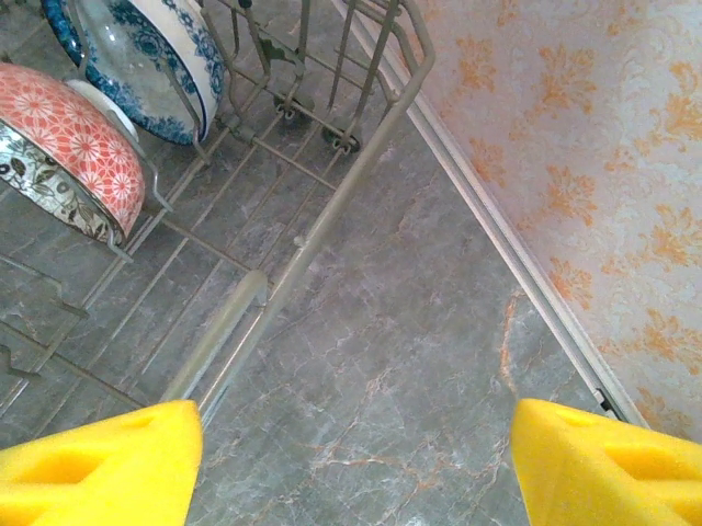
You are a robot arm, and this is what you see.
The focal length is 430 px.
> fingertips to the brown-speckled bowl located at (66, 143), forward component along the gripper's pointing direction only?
about 13.9 cm
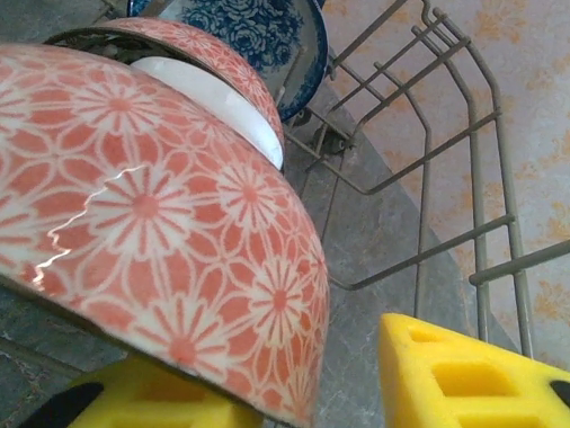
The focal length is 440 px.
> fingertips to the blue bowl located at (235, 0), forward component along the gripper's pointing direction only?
about 23.3 cm
